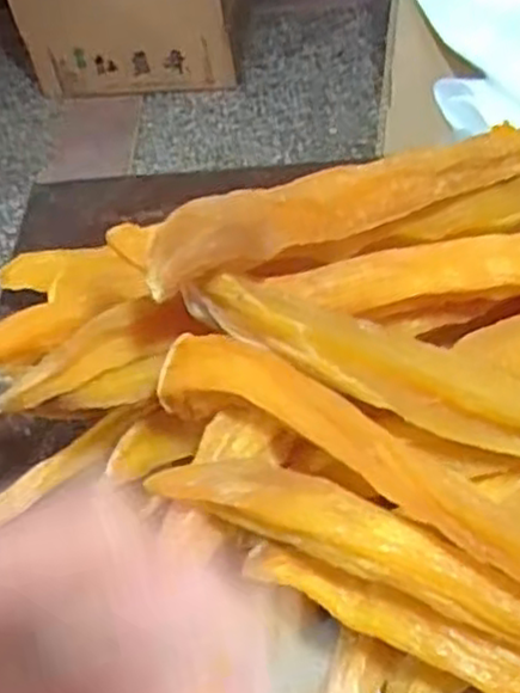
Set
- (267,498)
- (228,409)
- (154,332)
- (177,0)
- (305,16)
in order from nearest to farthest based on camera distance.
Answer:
1. (267,498)
2. (228,409)
3. (154,332)
4. (177,0)
5. (305,16)

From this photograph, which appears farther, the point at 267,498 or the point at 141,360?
the point at 141,360

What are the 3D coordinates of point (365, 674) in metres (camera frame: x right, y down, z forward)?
(0.029, 0.091, 0.225)

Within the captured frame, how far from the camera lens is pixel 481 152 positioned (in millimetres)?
260

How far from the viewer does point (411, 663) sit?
225mm

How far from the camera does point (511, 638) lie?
0.635 feet

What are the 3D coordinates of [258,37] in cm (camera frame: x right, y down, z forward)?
(0.0, -76.1, 214.5)

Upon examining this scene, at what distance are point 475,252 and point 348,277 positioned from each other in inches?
1.35

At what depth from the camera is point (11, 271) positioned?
337 millimetres

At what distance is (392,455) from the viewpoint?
0.657 ft

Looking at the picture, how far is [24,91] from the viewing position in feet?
6.52

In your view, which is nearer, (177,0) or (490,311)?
(490,311)

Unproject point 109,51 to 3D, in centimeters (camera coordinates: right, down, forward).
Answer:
(-31.5, -61.7, 183.7)

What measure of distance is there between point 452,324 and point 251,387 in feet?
0.22

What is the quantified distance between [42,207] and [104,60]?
5.203 feet

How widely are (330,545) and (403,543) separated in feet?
0.06

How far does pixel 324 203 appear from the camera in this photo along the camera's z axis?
228 mm

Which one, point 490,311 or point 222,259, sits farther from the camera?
point 490,311

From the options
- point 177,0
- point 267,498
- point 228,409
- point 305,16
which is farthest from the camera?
point 305,16

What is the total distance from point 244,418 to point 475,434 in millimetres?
62

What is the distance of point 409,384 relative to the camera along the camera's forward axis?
218 millimetres

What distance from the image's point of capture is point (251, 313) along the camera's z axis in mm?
218

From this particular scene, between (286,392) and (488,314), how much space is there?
71 mm
